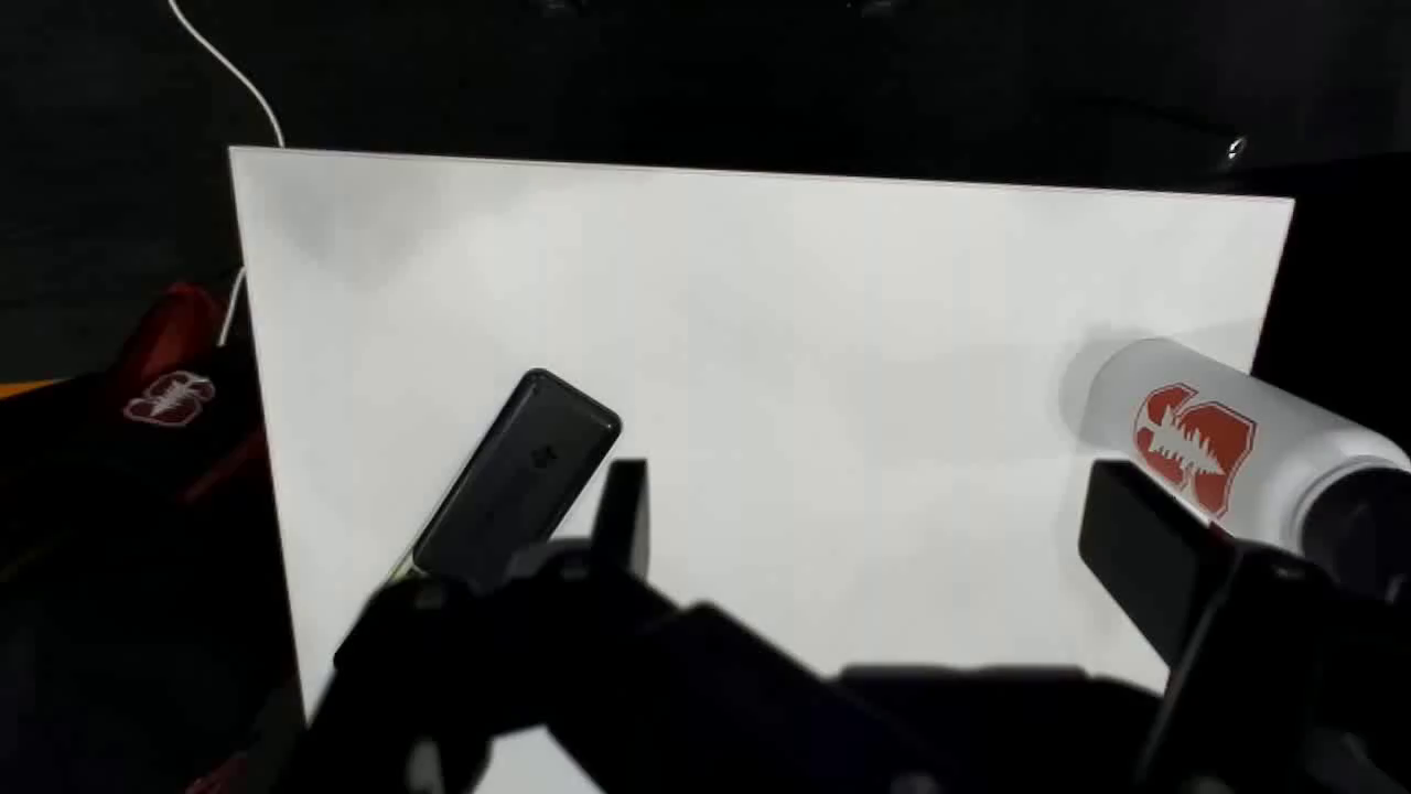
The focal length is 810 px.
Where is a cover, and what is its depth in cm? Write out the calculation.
Position in the image: (526, 469)
Edges: (469, 460), (559, 520)
Apparent span = √((559 - 469)² + (520 - 460)²) = 108 px
True span ≈ 8.3 cm
Depth = focal length × true span / apparent span = 810 × 8.3 / 108 = 62.3 cm
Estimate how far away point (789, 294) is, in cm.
59.5
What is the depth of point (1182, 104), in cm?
135.0
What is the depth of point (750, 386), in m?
0.618
